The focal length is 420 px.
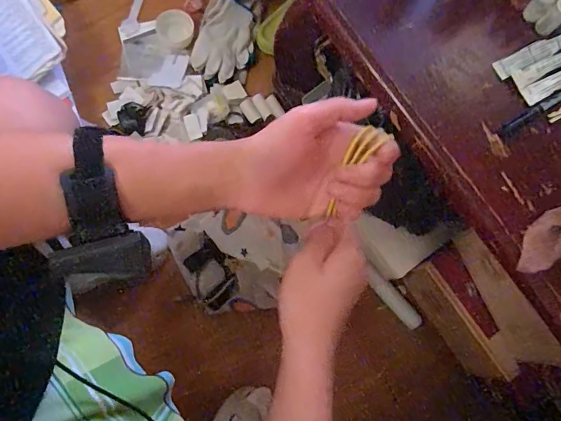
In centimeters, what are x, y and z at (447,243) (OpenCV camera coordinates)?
(27.8, 5.6, 71.4)

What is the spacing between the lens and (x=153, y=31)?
1060mm

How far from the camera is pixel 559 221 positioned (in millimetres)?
449

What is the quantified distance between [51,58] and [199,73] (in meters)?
0.311

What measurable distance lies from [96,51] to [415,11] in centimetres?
75.8

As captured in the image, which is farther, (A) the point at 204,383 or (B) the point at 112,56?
(B) the point at 112,56

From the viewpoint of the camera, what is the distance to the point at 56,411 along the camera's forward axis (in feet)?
1.498

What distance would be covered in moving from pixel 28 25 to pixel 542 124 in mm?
955

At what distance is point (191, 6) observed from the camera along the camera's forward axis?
104.6 centimetres

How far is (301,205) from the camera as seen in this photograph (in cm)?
35.5

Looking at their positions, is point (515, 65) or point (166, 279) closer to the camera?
point (515, 65)

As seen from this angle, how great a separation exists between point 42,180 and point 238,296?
2.039 ft

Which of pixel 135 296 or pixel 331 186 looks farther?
pixel 135 296

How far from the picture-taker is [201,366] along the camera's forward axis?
86.6cm

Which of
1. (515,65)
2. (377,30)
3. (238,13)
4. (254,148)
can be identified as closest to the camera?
(254,148)

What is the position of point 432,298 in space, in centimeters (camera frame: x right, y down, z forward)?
(26.9, 15.7, 74.9)

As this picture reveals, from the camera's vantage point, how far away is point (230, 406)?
2.602 feet

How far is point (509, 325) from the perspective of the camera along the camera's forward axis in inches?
26.34

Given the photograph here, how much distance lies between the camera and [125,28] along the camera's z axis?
3.485 ft

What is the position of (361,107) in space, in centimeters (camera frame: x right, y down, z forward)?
(6.0, -7.5, 32.4)

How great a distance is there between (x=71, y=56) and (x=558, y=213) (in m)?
1.035

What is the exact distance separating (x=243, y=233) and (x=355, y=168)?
437 mm

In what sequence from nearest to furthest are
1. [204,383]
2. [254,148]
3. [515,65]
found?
[254,148] < [515,65] < [204,383]
